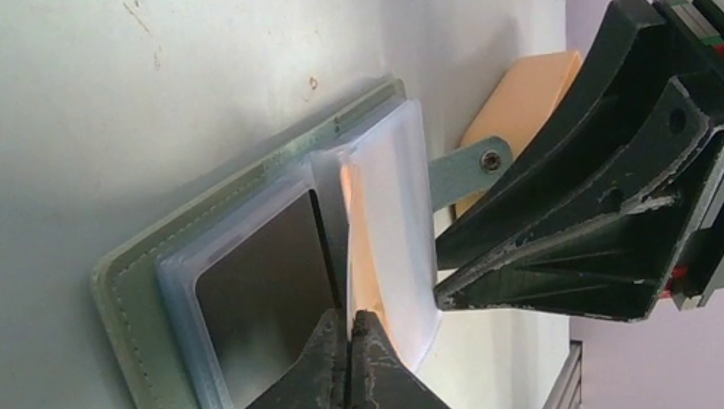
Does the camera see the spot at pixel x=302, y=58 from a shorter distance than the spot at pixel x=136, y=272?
nope

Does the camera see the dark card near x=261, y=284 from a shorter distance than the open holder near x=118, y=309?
nope

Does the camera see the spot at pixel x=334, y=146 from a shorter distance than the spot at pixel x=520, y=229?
yep

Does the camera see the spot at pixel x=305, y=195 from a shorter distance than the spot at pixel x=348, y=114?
yep

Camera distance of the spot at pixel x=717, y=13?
approximately 199 mm

